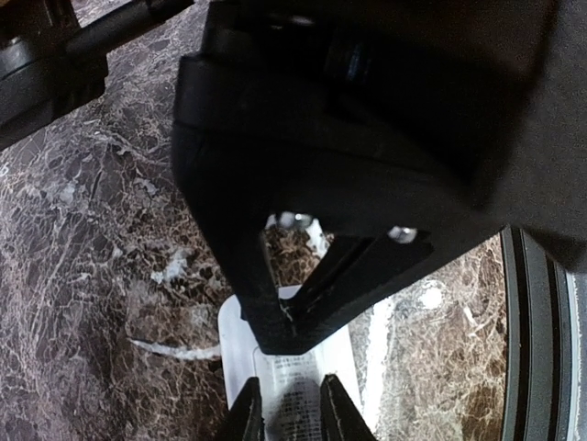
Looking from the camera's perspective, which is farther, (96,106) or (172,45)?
(172,45)

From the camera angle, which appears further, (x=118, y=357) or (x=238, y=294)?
(x=118, y=357)

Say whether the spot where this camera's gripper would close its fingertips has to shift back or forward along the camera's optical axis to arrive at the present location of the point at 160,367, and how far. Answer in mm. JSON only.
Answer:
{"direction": "forward", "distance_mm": 23}

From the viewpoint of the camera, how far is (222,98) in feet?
0.115

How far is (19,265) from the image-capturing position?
4.96 inches

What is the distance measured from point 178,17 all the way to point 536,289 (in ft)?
1.081

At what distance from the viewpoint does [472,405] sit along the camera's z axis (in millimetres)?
113

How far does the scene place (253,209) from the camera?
4.7 cm

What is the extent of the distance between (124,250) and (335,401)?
0.374 ft

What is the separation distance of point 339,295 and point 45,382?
141mm

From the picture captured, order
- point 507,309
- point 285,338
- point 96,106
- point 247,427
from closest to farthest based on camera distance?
point 247,427, point 285,338, point 507,309, point 96,106

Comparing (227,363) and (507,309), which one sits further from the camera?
(507,309)

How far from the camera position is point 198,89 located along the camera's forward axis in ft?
0.114

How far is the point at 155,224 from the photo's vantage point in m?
0.142

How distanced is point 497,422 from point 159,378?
161mm

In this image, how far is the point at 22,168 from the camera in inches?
5.94

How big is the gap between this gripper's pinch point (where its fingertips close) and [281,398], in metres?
0.006

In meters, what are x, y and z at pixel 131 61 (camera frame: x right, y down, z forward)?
(-0.115, -0.119, 0.194)

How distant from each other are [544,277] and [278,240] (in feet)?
0.526

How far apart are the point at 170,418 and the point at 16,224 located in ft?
0.449

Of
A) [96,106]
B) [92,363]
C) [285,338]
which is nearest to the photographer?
[285,338]

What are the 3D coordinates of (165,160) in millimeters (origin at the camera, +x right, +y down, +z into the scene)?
(-64, -33, 158)

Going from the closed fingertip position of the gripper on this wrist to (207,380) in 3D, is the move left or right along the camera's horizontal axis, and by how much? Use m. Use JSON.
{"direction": "left", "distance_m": 0.034}

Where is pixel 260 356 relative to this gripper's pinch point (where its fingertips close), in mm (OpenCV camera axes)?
(-11, -9, 8)

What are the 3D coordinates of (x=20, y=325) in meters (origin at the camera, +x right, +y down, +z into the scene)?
(-0.134, 0.052, 0.113)

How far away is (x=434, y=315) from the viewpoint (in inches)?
5.20

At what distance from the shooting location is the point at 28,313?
117 millimetres
